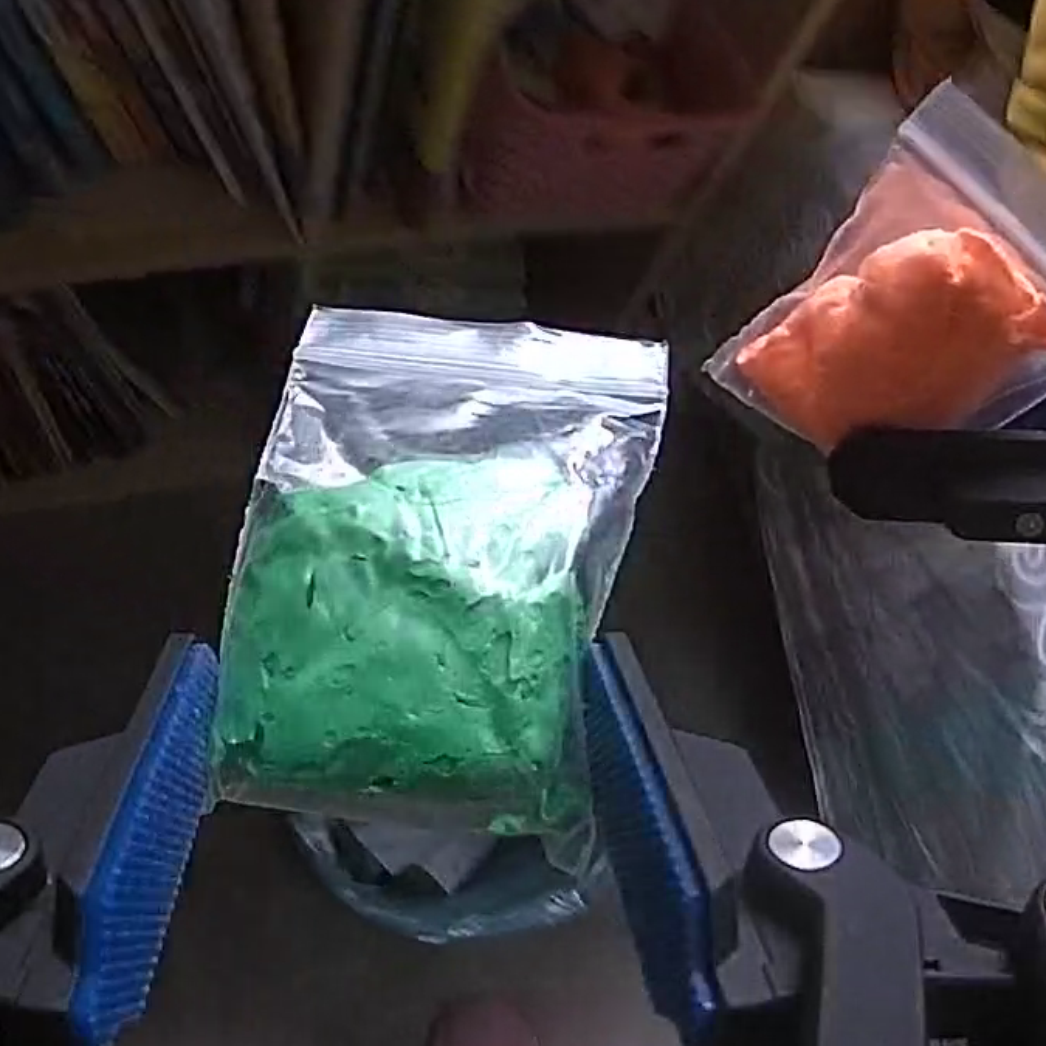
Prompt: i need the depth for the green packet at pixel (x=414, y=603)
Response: About 11.6 cm.

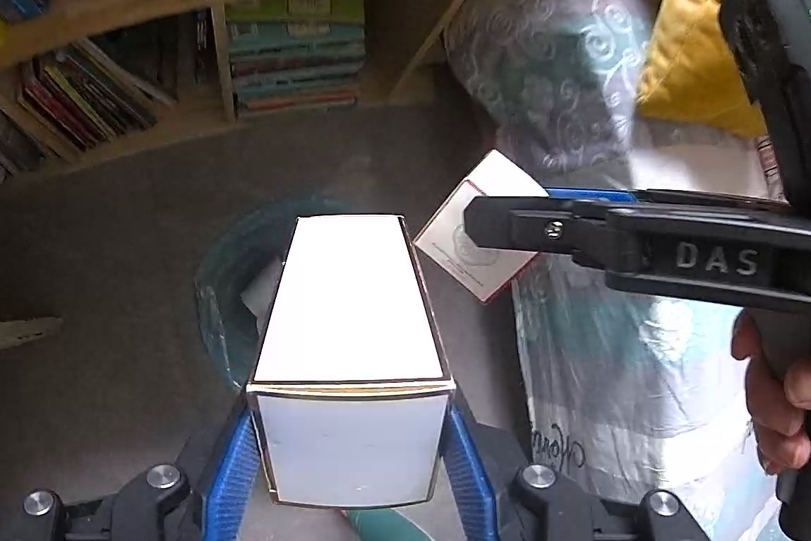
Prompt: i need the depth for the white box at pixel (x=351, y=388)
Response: About 9.8 cm.

